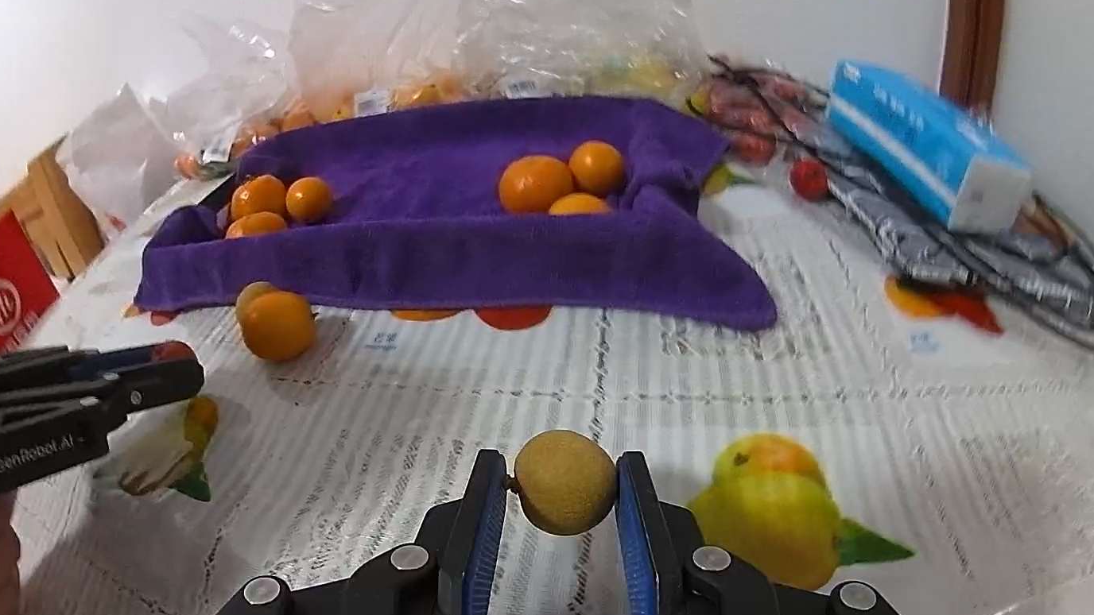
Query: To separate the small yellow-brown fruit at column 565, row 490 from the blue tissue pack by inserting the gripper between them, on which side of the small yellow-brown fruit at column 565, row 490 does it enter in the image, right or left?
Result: right
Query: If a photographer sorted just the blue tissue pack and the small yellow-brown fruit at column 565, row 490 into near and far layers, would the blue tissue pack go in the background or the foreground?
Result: the background
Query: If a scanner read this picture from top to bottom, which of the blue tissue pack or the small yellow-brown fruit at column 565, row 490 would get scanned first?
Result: the blue tissue pack
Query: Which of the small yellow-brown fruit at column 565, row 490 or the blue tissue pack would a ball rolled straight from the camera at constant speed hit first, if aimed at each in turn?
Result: the small yellow-brown fruit
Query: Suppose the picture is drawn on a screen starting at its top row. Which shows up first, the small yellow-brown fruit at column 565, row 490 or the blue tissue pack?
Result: the blue tissue pack
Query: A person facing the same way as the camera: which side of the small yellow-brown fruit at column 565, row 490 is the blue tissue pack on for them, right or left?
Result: right
